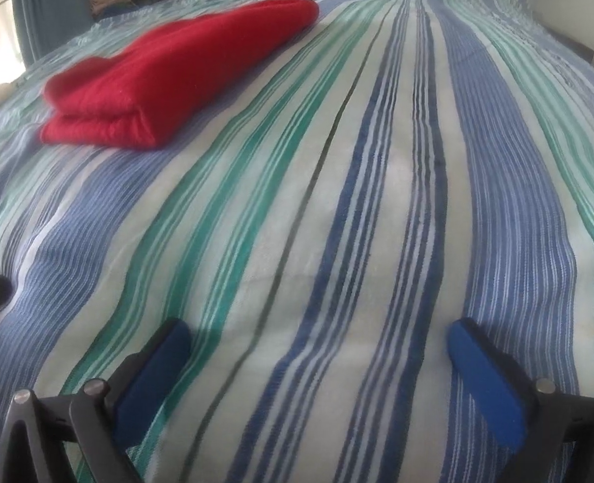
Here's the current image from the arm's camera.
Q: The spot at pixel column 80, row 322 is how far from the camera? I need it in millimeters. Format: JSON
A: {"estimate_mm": 93}
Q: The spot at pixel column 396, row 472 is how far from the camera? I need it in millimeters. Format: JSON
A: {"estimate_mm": 62}
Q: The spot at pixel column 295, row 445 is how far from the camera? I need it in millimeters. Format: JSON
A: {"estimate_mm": 70}
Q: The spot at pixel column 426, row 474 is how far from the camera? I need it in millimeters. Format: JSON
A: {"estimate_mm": 59}
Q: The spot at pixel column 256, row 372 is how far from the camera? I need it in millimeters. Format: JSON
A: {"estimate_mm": 84}
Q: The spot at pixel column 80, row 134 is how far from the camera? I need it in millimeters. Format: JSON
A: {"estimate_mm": 164}
